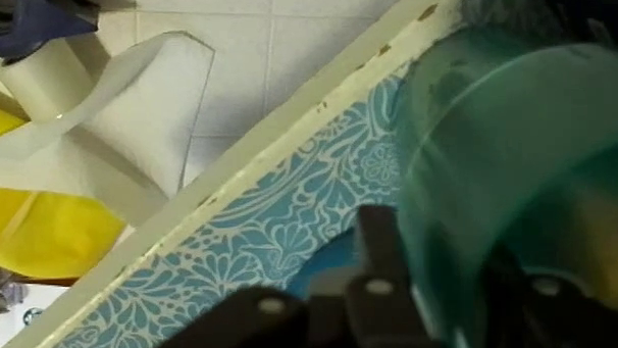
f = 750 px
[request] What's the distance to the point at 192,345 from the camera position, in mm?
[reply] 109 millimeters
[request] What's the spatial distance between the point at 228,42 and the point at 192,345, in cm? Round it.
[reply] 52 centimeters
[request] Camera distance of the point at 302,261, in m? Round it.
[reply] 0.28 meters
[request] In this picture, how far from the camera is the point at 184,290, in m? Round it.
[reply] 0.28 meters
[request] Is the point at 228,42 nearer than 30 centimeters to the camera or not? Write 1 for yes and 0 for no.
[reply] 0
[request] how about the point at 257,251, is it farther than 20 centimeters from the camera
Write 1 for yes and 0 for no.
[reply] 1
